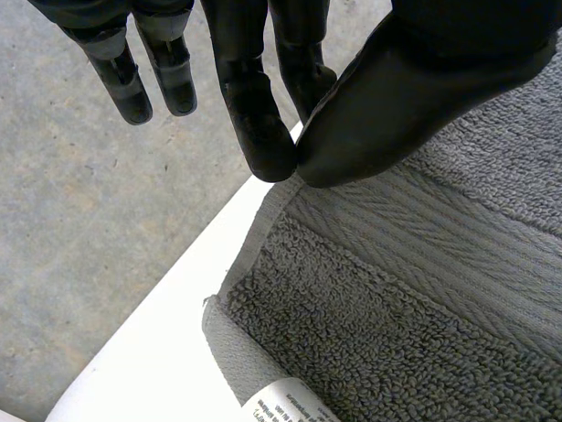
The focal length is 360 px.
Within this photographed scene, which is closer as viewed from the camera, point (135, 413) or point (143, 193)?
point (135, 413)

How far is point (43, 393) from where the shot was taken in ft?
1.515

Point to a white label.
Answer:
(287, 409)

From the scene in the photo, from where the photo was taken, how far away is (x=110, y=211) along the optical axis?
0.481m

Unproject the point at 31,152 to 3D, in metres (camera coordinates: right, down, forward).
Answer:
(-0.305, -0.072, 0.440)

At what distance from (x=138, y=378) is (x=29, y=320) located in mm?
221

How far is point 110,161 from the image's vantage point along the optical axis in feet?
1.565

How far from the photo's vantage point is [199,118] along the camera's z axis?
52.3 cm

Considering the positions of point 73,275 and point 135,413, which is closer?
point 135,413

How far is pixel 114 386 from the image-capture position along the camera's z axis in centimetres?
35.6

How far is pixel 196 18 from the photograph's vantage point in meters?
0.511

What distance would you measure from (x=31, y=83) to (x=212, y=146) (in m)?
0.230

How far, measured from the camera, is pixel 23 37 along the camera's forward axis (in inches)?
16.95

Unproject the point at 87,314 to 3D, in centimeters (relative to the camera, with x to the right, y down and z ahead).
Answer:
(-25.9, 13.8, 47.8)

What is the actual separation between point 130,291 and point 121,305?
21mm

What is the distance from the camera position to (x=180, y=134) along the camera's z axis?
1.680 ft

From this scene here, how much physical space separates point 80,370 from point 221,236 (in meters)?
0.265
